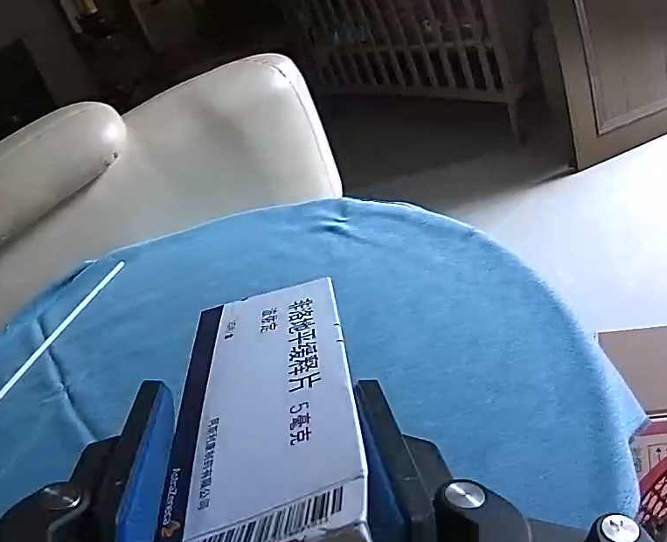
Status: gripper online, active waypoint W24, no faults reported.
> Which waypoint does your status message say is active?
Waypoint W24
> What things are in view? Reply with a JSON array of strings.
["medicine box", "gripper jaws", "blue cloth", "thin white stick", "cream-coloured seat", "slatted wooden furniture", "red basket"]
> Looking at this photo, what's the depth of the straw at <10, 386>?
24.3 inches.
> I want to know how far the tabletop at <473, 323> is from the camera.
Looks like 18.4 inches.
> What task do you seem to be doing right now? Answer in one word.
Grasping
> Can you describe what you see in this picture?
A gripper with blue-padded jaws holds a white and dark blue medicine box with Chinese text over a table covered in blue cloth, with a cream-coloured seat behind it.
